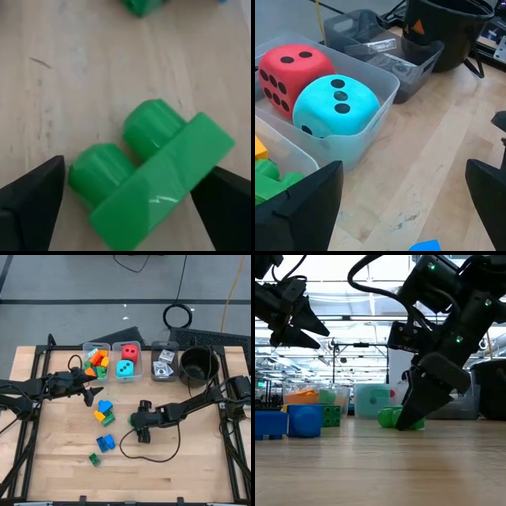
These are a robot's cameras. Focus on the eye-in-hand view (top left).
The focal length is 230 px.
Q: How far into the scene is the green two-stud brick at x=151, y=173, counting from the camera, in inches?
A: 3.2 in
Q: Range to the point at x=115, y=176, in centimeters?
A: 8.7 cm
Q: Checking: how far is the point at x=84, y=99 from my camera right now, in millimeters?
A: 112 mm
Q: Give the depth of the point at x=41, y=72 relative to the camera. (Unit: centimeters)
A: 11.1 cm
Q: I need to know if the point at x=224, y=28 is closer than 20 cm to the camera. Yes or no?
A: yes
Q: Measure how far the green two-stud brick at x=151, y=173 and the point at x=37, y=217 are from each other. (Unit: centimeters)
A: 4.2 cm
